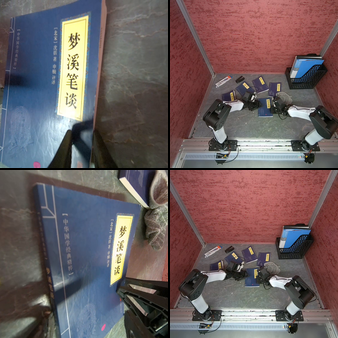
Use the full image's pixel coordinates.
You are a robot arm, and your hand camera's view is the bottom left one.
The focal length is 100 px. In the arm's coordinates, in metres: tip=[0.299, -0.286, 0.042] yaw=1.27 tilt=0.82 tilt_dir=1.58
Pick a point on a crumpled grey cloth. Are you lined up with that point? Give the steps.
Crumpled grey cloth: at (159, 216)
Going straight down, the gripper lands at: (77, 306)
Error right in the image ≈ 0.205 m
Error up in the image ≈ 0.101 m
Image right, in the arm's axes = (cos(yaw), sin(yaw)) = (cos(1.27), sin(1.27)) = (0.296, 0.955)
Image up, in the arm's axes = (-sin(yaw), cos(yaw)) = (-0.955, 0.296)
Move = error right · image right + error up · image up = 0.205 · (0.296, 0.955) + 0.101 · (-0.955, 0.296) = (-0.036, 0.226) m
New position = tip + move = (0.299, -0.286) + (-0.036, 0.226) = (0.263, -0.060) m
Distance to move = √((-0.036)² + 0.226²) = 0.229 m
Lined up (within 0.02 m)? 0.229 ≥ 0.02, so no
